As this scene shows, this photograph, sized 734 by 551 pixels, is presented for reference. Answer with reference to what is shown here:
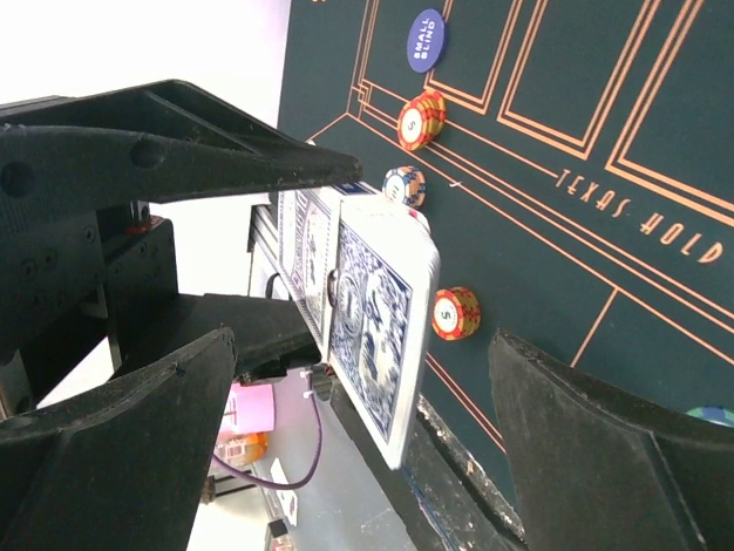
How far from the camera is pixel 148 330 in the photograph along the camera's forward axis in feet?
0.58

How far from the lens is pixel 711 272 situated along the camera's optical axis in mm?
221

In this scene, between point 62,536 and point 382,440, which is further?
point 382,440

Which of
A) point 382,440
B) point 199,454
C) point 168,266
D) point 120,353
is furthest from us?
point 168,266

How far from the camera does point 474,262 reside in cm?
35.8

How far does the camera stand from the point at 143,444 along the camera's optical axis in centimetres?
8.8

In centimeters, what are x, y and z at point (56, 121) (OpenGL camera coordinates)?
(-9.4, 4.7, -13.8)

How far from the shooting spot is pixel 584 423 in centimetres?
8.4

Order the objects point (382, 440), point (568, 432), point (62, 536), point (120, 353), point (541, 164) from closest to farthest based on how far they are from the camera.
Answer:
point (62, 536) < point (568, 432) < point (382, 440) < point (120, 353) < point (541, 164)

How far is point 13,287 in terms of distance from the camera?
11.6 cm

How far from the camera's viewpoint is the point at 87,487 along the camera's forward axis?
0.230 feet

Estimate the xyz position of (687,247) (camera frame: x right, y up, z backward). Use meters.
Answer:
(0.161, 0.014, -0.229)

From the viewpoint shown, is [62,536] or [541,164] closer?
[62,536]

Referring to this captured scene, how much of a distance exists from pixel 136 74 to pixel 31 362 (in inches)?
23.03

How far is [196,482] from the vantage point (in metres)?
0.12

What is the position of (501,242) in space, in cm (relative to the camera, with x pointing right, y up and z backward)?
(9.7, 2.4, -33.3)

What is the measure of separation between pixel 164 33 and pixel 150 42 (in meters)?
0.02

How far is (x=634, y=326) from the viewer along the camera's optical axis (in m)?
0.26

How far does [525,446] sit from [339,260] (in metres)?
0.08

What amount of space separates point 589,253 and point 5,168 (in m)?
0.28

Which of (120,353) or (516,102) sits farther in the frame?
(516,102)

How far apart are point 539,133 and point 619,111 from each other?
0.173 feet

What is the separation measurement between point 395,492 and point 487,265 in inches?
11.37
